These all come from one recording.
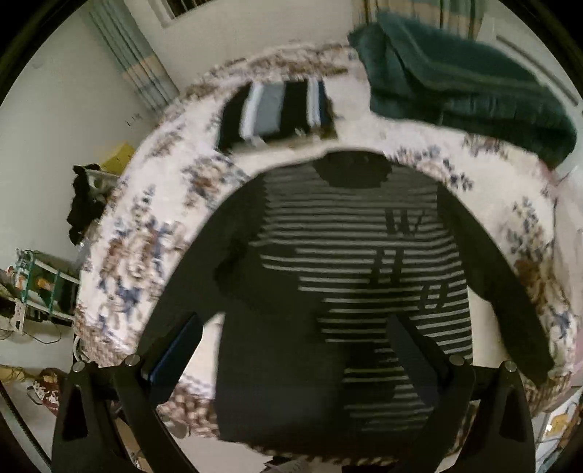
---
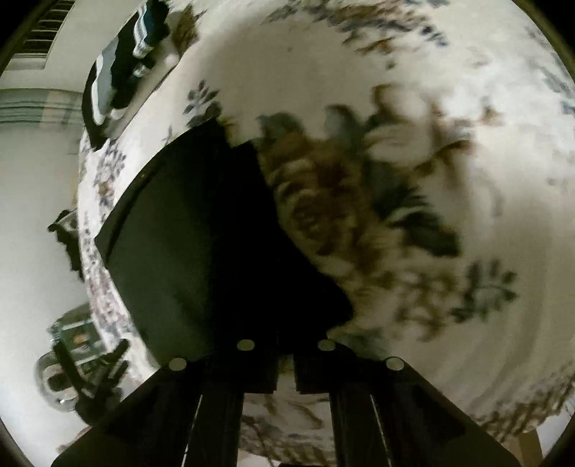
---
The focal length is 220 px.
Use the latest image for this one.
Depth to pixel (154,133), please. Around 0.271 m.
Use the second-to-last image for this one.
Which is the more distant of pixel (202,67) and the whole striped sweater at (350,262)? Pixel (202,67).
